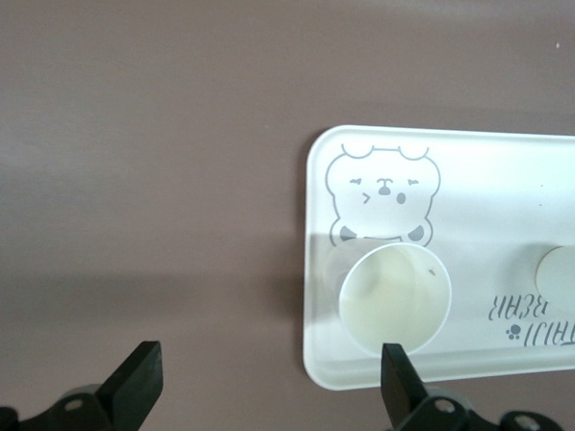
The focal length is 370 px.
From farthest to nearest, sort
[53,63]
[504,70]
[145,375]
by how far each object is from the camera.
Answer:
[504,70], [53,63], [145,375]

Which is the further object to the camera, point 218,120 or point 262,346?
point 262,346

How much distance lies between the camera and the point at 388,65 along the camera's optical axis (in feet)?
1.01

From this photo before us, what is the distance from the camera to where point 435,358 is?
1.095 ft

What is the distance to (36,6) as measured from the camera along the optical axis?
0.871ft

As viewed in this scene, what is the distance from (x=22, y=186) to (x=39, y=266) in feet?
0.20

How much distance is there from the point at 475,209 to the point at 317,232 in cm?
14.5

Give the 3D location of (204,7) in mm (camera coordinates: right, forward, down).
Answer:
(-62, 282, -157)

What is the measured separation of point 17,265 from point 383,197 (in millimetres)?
287

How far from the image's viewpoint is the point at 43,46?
0.27 metres

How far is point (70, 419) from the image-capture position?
3.86 inches

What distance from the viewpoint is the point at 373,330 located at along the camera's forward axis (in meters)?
0.28

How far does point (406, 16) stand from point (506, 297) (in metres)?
0.27

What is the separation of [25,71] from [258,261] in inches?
8.52

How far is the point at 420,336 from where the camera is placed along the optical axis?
249 mm

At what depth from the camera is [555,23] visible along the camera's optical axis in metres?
0.33

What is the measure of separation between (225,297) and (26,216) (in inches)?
6.23

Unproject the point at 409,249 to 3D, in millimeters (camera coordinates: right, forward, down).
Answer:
(85, 256, 24)

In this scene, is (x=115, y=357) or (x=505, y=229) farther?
(x=505, y=229)

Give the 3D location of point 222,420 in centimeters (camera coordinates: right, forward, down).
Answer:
(-5.5, 31.0, 17.3)

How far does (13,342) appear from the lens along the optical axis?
0.28m

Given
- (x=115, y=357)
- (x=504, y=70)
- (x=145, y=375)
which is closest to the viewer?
(x=145, y=375)

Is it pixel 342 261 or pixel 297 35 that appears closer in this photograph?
pixel 342 261
